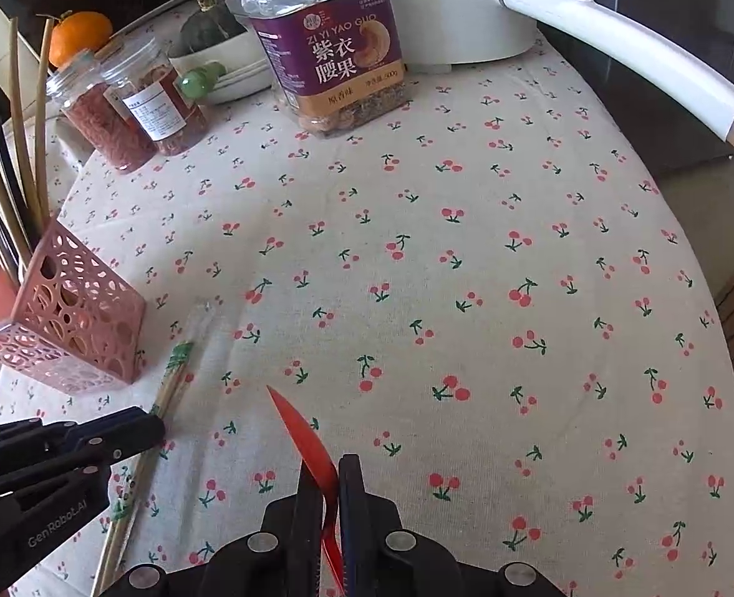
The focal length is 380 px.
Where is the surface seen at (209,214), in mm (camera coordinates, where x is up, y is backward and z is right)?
(67, -270, -117)

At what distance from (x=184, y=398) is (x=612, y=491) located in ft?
0.748

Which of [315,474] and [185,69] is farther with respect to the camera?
[185,69]

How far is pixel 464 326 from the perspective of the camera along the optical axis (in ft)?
0.617

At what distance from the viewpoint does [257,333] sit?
0.680 ft

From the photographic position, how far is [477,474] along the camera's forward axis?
0.150 m

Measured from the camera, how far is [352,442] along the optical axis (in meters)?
0.167

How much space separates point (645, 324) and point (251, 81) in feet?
1.233

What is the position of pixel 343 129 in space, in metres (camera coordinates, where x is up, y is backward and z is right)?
(0.137, -0.289, -0.016)

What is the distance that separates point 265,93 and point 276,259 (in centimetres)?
22.9

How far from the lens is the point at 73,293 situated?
0.567 ft

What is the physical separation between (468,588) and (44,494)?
0.146 m

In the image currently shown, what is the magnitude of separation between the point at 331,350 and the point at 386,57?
0.223 meters

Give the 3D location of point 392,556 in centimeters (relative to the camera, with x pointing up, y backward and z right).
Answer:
(-5.2, -6.5, 0.6)

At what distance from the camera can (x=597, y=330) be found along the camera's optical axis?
17.3 centimetres

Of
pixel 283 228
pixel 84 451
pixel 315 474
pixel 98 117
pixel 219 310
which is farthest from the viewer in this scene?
pixel 98 117

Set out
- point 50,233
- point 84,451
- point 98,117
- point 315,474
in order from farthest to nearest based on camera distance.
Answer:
point 98,117
point 50,233
point 84,451
point 315,474

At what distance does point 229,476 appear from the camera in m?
0.167

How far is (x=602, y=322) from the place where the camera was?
0.174 metres

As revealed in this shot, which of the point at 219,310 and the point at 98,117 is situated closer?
the point at 219,310

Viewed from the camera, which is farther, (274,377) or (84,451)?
(274,377)

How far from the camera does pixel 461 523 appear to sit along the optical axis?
139 mm

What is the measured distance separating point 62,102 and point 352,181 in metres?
0.292
